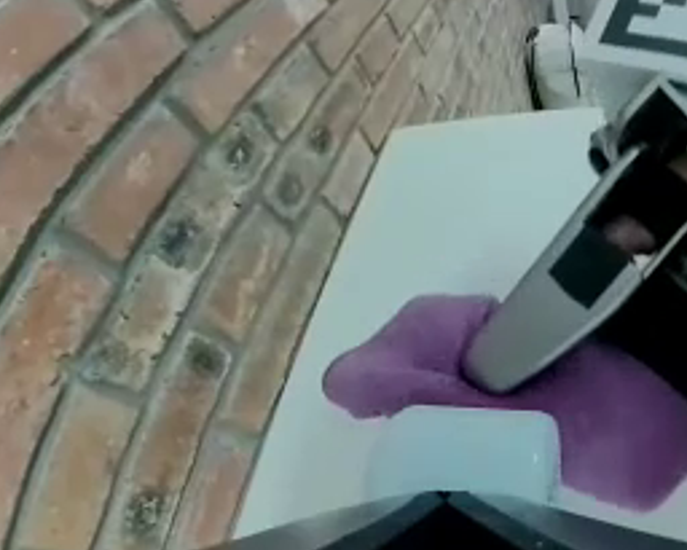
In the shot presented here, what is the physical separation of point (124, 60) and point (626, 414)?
356 millimetres

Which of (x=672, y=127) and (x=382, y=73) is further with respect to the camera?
(x=382, y=73)

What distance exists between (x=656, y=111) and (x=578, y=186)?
0.931 feet

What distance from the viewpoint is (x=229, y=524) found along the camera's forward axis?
1.063 ft

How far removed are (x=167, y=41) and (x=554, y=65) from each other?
4.525 ft

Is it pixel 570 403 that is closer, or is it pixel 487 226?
pixel 570 403

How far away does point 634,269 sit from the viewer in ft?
0.341

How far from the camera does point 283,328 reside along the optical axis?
38.8cm

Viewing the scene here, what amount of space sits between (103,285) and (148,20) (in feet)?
0.628

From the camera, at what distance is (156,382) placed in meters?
0.287

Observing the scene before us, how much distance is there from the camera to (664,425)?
0.371ft

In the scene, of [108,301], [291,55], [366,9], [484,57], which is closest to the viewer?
[108,301]

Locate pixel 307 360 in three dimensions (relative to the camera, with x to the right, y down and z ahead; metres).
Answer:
(-0.036, 0.082, 0.392)

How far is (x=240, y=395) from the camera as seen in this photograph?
13.63 inches

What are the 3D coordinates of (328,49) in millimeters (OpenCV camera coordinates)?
(-25, -254, 438)

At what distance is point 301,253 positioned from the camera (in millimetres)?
411

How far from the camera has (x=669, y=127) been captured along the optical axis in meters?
0.100
